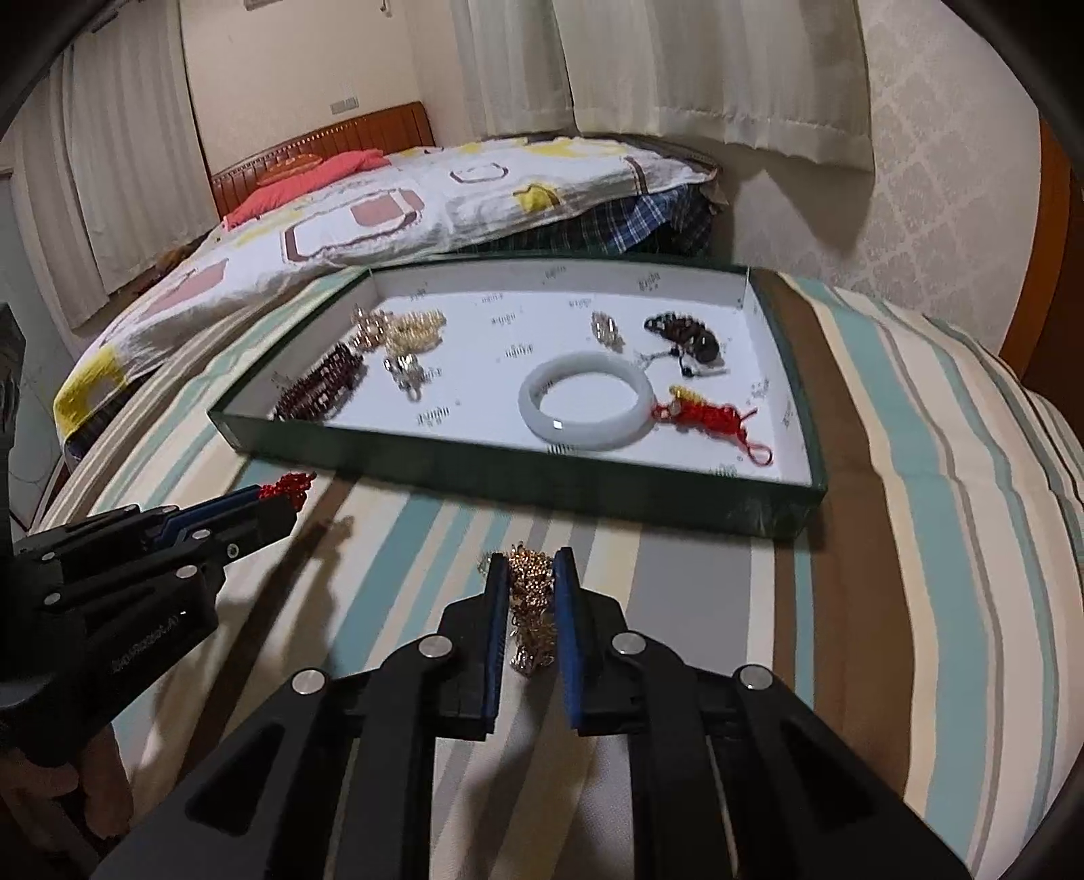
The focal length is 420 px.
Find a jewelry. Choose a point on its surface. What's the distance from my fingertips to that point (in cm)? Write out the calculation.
Where the fingertips would meet: at (532, 579), depth ≈ 12.9 cm
Jewelry: at (615, 432), depth ≈ 19.0 cm
Forward = object depth − fingertip depth = 19.0 − 12.9 = 6.1 cm
Right of the fingertips ≈ 3.9 cm
Down from the fingertips ≈ -5.2 cm
Straight-line distance = √(forward² + right² + down²) = √(6.1² + 3.9² + (-5.2)²) = 8.9 cm
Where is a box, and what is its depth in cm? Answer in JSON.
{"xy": [513, 313], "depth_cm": 29.7}
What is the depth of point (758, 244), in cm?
74.9
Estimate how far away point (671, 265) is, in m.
0.271
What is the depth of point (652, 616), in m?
0.137
